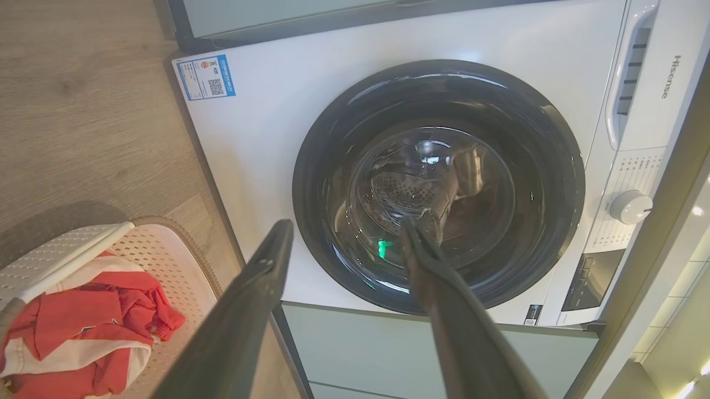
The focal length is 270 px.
- the depth at point (x=161, y=233), in centimeters? Digits only.
= 35.7
- Given point (x=415, y=336) and point (x=94, y=101), return the one farther from the camera.
= point (x=415, y=336)
- Which one is farther, camera-wise: point (x=592, y=197) or point (x=329, y=309)?
= point (x=329, y=309)
